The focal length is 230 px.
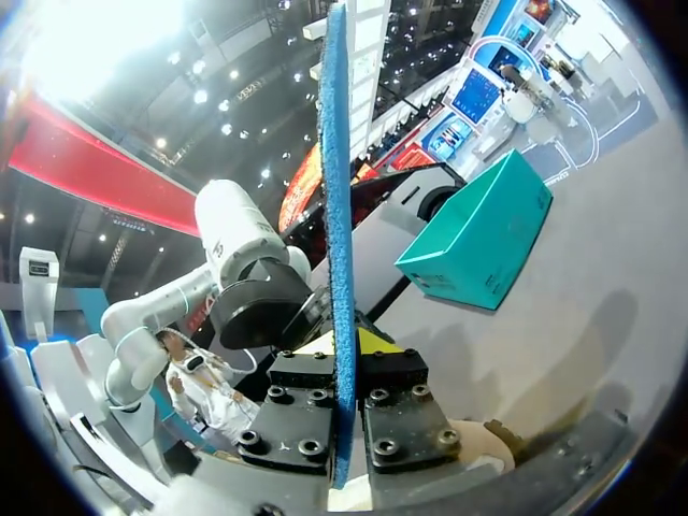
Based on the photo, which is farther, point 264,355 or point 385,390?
point 264,355

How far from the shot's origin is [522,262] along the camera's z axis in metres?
0.321

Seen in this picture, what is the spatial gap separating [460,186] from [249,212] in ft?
10.183

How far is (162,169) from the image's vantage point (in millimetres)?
3966

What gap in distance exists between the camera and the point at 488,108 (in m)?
4.808

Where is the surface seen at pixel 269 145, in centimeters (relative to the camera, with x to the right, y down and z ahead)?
(-231.1, -296.8, 586.6)

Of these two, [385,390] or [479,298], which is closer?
[385,390]

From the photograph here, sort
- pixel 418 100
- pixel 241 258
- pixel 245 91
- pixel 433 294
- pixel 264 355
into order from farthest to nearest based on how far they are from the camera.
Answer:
pixel 418 100 > pixel 245 91 > pixel 264 355 > pixel 433 294 > pixel 241 258

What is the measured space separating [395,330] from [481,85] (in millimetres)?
7111

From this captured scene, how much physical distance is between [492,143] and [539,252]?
21.577 feet

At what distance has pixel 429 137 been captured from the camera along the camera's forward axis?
21.667 feet

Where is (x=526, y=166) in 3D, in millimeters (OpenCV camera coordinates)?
(363, -168, 341)

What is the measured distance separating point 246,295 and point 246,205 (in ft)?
0.548

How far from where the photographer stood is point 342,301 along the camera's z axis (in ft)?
0.225

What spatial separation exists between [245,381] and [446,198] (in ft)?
11.275

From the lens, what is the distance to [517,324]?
242 mm

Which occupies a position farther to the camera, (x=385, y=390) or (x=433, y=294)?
(x=433, y=294)

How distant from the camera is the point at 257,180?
250.26 inches

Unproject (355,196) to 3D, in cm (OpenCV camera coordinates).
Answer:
(7.5, -62.6, 270.7)

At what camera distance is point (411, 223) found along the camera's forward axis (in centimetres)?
79.6

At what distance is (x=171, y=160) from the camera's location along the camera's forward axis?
4.018 meters

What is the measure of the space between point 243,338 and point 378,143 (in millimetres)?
8026

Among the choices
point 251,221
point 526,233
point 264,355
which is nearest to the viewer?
point 251,221
